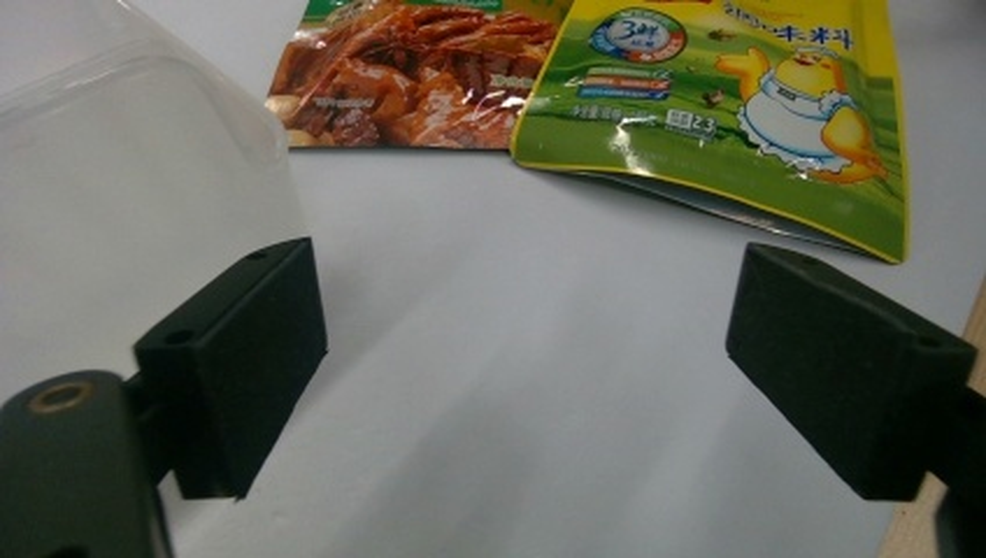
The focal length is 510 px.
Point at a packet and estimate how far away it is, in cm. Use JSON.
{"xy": [717, 101], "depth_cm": 19.6}
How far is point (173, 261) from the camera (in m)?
0.182
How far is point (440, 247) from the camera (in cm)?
18.5
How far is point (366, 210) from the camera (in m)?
0.195
